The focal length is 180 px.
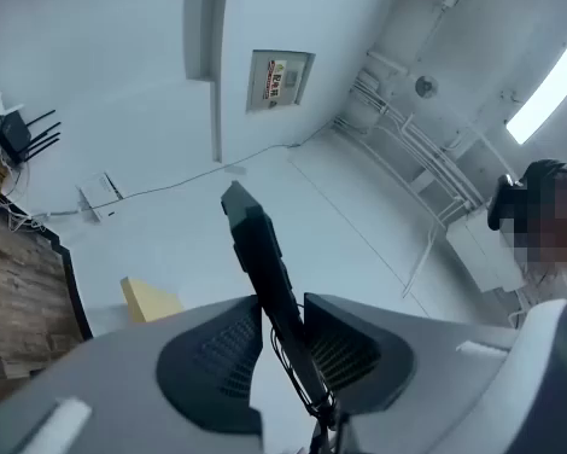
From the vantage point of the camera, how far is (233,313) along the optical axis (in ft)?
0.271

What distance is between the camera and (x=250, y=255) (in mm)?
84

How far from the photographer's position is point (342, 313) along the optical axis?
78mm

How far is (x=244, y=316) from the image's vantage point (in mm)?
84

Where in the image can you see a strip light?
(555,80)

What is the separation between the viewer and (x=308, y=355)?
0.356ft

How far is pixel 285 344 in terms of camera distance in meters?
0.107

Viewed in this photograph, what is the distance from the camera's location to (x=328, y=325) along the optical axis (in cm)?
8.3

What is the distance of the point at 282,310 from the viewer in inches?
3.76
